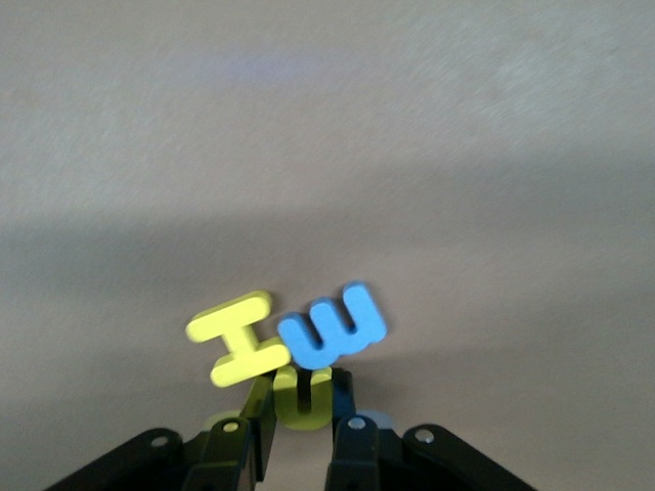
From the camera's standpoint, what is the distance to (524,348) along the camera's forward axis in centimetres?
15.9

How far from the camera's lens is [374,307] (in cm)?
14.7

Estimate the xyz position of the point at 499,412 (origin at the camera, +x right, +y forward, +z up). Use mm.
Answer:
(72, 165, -70)

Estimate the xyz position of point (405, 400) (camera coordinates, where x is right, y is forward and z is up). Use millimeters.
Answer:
(32, 164, -64)

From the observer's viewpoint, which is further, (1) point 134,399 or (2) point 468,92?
(1) point 134,399

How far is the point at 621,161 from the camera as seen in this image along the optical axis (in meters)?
0.145

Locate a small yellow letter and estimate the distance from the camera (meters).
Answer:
(303, 419), 0.150 meters

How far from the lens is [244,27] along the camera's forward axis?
0.135 m

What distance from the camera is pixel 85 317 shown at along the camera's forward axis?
15.5 cm

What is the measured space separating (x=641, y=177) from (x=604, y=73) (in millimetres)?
41

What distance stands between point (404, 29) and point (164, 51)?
84 millimetres

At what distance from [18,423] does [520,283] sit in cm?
21.4

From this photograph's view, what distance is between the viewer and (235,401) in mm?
163

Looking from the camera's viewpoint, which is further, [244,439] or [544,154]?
[544,154]

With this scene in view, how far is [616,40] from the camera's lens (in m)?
0.136

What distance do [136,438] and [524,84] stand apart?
16.8 centimetres

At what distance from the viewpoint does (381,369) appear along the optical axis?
0.161 m

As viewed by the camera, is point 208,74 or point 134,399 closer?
point 208,74
